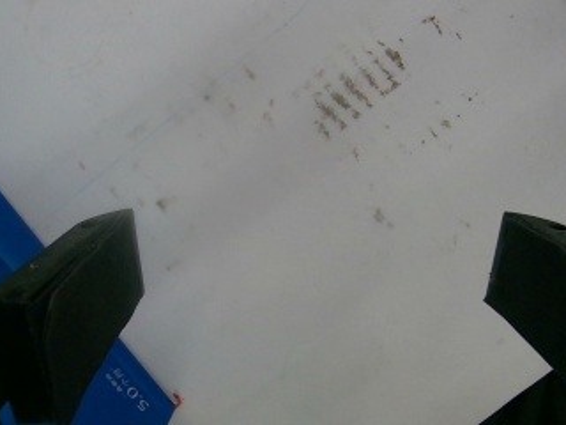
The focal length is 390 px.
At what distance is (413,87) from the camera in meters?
0.253

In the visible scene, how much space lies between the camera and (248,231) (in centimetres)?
25.6

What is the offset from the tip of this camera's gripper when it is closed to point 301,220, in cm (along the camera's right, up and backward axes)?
(0.5, 0.2, -14.3)

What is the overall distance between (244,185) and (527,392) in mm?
248

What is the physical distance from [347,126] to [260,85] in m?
0.063

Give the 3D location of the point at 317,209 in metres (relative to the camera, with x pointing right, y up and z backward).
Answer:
(0.023, 0.002, -0.257)

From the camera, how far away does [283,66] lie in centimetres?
25.0

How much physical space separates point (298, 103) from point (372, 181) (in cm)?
7.1

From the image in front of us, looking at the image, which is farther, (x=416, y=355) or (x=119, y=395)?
(x=416, y=355)

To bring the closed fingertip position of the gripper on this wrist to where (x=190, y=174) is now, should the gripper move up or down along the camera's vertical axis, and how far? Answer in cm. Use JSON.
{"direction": "up", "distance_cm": 3.3}

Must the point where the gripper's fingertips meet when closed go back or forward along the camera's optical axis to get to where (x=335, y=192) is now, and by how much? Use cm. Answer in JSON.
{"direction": "forward", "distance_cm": 14.3}

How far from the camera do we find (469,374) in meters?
0.269

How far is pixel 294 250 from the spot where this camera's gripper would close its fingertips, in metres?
0.146

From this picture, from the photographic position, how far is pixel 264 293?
0.259 meters

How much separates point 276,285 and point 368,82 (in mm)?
148

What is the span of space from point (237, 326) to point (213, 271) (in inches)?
1.62

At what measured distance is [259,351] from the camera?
0.262 meters

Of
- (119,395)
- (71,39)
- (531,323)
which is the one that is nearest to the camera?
(531,323)

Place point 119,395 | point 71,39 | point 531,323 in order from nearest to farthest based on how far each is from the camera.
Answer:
point 531,323
point 119,395
point 71,39

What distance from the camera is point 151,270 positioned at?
256mm

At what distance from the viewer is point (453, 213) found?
0.260 metres

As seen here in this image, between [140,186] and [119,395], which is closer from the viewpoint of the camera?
[119,395]

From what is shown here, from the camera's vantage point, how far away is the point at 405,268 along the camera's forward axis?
0.262 meters

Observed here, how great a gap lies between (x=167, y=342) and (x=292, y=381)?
90 millimetres

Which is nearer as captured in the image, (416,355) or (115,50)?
(115,50)

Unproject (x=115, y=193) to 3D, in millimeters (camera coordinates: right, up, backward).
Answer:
(-111, 12, -252)

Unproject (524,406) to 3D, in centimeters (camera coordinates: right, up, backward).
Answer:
(17.1, -13.8, -27.3)
